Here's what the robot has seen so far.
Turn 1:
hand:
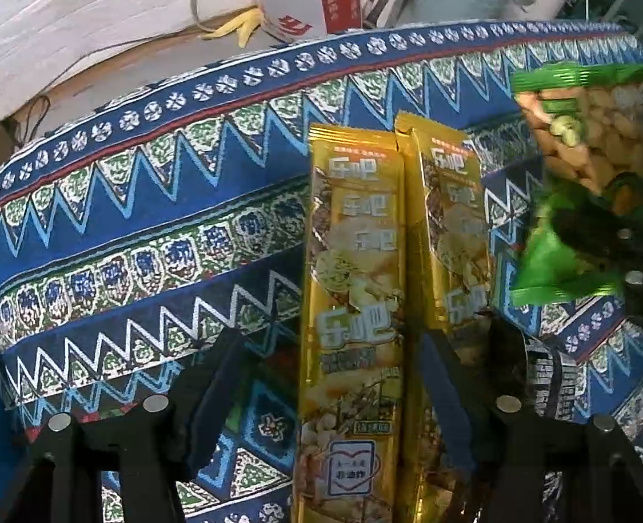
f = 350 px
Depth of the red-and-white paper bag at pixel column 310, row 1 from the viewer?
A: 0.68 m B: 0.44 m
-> B
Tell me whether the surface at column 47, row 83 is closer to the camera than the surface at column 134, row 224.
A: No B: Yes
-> A
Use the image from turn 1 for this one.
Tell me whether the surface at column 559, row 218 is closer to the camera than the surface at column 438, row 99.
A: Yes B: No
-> A
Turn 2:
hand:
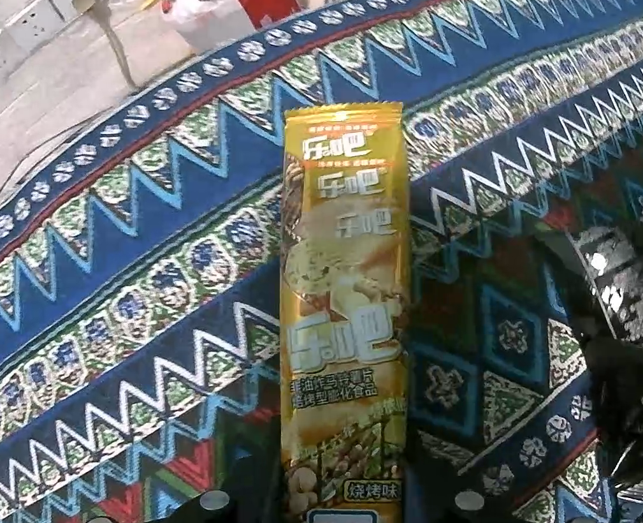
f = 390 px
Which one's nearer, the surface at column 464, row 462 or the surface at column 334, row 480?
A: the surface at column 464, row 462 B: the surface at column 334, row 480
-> B
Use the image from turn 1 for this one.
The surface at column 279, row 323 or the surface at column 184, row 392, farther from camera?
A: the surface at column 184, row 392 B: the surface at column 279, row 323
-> B
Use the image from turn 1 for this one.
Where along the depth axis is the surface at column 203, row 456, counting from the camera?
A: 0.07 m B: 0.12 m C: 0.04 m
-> A
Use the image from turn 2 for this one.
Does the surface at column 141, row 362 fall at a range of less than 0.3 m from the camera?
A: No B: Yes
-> B
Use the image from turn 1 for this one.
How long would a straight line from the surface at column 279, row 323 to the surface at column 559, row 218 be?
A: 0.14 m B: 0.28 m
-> A
